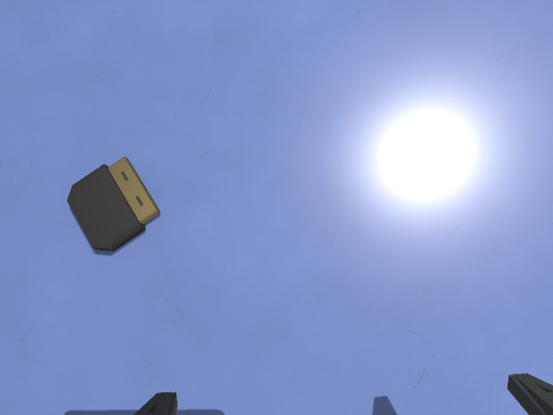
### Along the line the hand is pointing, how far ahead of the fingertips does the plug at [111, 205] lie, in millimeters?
107

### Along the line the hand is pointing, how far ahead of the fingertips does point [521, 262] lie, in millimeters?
80

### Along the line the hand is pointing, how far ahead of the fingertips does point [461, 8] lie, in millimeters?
137

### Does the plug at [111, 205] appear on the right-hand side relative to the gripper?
no

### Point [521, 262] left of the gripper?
no

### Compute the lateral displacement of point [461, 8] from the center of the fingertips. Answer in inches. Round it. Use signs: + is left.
-3

